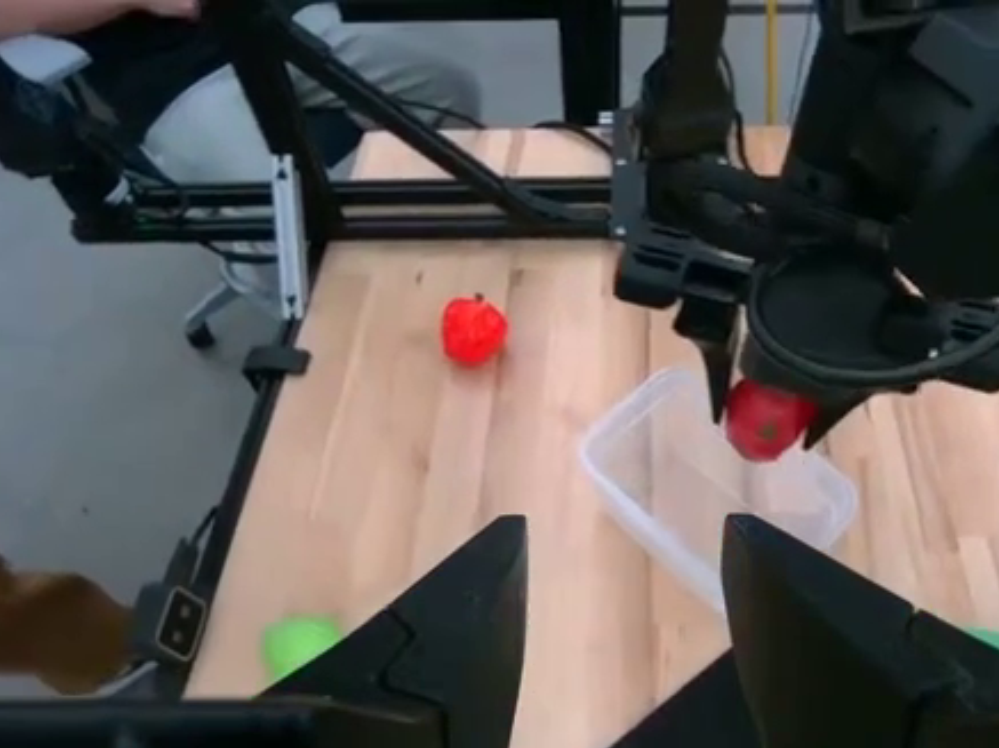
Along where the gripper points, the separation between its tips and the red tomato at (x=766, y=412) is 27 centimeters.
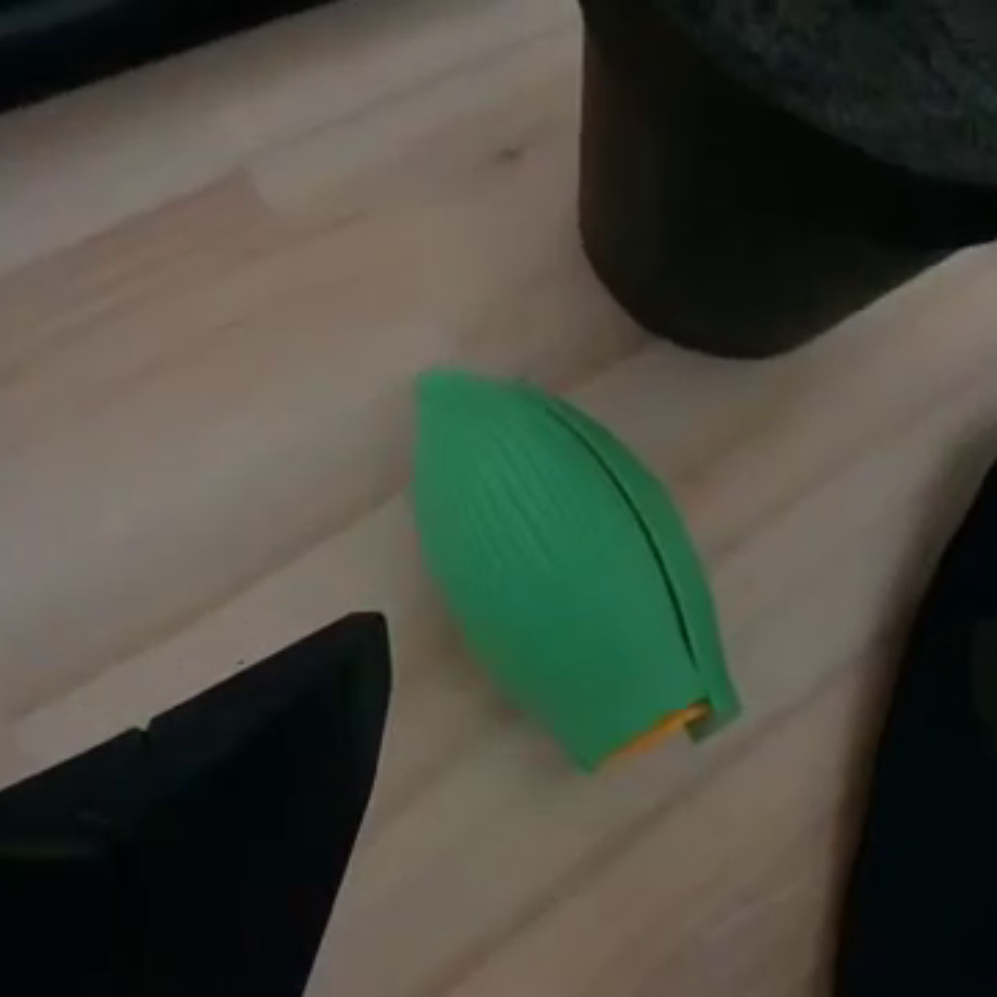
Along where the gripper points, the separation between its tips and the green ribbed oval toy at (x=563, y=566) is 6 centimeters.
